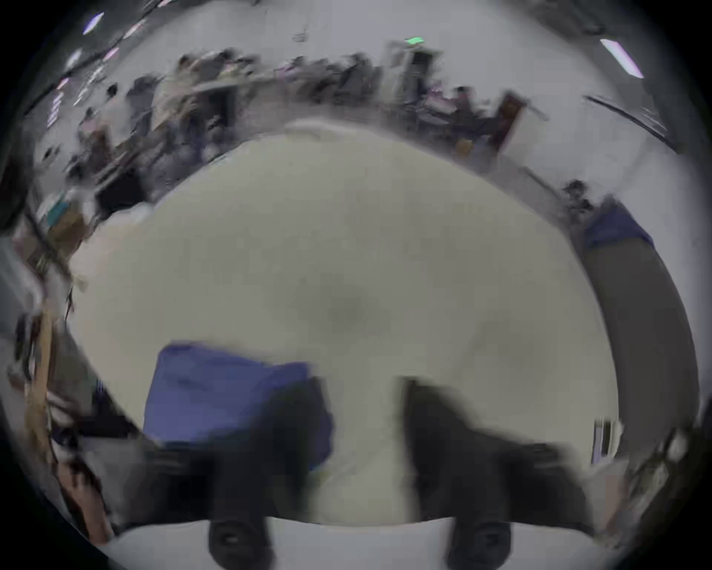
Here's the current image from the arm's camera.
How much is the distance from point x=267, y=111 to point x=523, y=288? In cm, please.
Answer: Looks like 378.3 cm.
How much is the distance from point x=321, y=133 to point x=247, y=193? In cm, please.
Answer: Looks like 55.0 cm.
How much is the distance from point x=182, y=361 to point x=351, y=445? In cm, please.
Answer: Looks like 30.8 cm.
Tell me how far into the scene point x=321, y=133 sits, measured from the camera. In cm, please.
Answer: Around 79.0 cm.
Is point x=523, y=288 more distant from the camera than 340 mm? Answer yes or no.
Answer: yes
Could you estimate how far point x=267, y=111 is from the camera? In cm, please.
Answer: Roughly 235.6 cm from the viewpoint.
